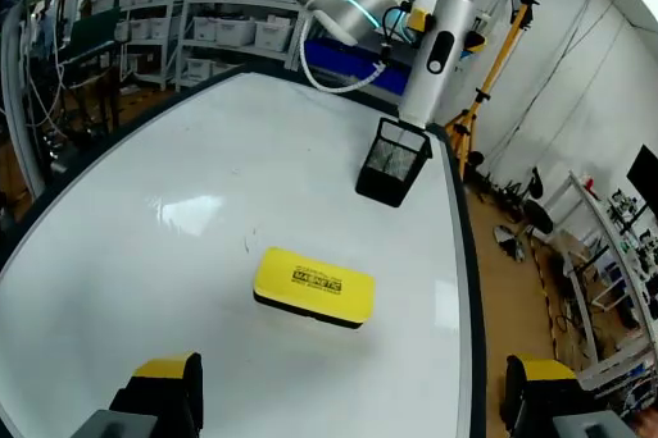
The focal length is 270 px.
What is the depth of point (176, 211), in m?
0.27
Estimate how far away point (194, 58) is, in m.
1.72
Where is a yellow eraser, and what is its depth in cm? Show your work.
Position in the image: (294, 283)
Opposite edges: (258, 272), (373, 306)
Span in pixels = sqrt((373 - 258)**2 + (306 - 272)**2) = 120 px
Actual span ~ 10.9 cm
Depth = focal length * actual span / span in pixels = 270 * 10.9 / 120 = 24.5 cm
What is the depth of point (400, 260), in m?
0.33
